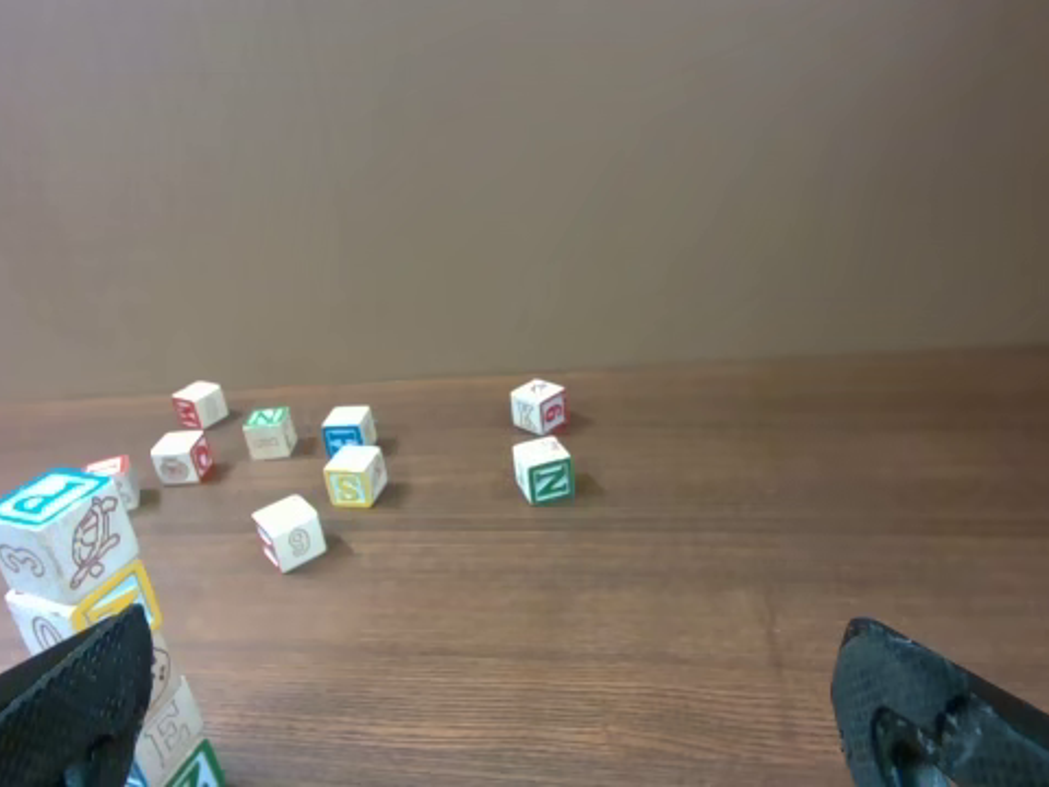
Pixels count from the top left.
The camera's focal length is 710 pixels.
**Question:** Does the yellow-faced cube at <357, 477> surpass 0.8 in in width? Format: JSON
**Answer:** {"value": true}

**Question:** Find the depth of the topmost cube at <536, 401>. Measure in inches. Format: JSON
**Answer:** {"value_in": 21}

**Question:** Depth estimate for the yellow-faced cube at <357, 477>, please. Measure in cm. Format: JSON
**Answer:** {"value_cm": 46}

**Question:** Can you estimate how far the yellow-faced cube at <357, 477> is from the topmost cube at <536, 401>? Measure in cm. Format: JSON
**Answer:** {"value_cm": 15}

